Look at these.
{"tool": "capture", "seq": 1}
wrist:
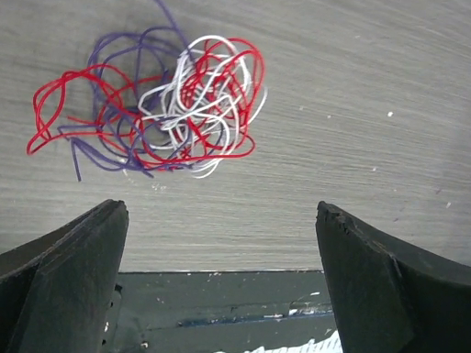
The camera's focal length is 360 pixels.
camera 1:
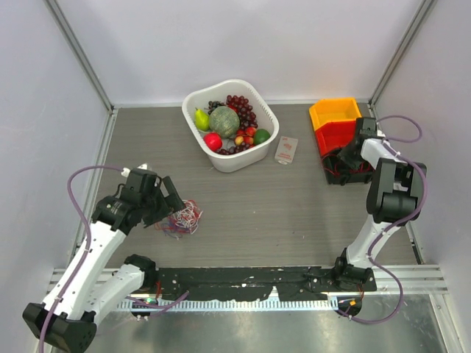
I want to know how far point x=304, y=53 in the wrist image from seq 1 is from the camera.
The camera sees point x=304, y=53 in the wrist image from seq 1 at a depth of 31.6 cm.
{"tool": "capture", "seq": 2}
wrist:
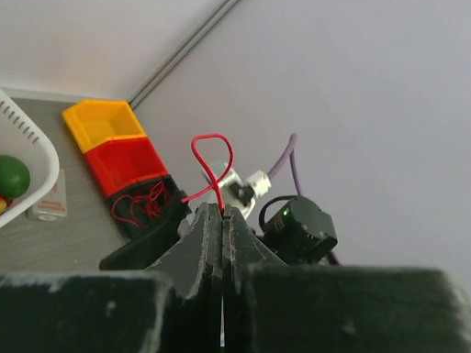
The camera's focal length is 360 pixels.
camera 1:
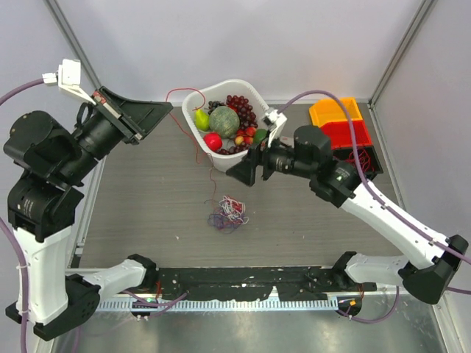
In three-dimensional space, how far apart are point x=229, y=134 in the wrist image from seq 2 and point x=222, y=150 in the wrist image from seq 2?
As the crow flies, point x=229, y=134 in the wrist image from seq 2 to point x=222, y=150 in the wrist image from seq 2 is 5.0 cm.
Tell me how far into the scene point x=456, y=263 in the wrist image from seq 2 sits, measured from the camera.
From where the picture was taken, point x=456, y=263 in the wrist image from seq 2 is about 76.7 cm away.
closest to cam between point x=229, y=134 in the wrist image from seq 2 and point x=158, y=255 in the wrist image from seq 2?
In the depth comparison of point x=229, y=134 in the wrist image from seq 2 and point x=158, y=255 in the wrist image from seq 2, the closer one is point x=158, y=255 in the wrist image from seq 2.
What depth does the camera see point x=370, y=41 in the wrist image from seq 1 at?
Point x=370, y=41 in the wrist image from seq 1 lies at roughly 34.0 cm from the camera.
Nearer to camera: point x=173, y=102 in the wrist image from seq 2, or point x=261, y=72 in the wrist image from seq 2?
Of point x=173, y=102 in the wrist image from seq 2 and point x=261, y=72 in the wrist image from seq 2, the lower depth value goes to point x=261, y=72 in the wrist image from seq 2.
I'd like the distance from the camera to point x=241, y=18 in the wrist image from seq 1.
Point x=241, y=18 in the wrist image from seq 1 is at a depth of 28.2 cm.
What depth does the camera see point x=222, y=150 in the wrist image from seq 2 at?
The distance from the camera to point x=222, y=150 in the wrist image from seq 2 comes out to 101.5 cm.
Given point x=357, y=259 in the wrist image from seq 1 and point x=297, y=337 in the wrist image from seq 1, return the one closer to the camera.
Depth-wise, of point x=357, y=259 in the wrist image from seq 1 and point x=297, y=337 in the wrist image from seq 1, the nearer is point x=357, y=259 in the wrist image from seq 1.
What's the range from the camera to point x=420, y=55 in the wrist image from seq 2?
Looking through the camera, point x=420, y=55 in the wrist image from seq 2 is about 75.4 cm away.
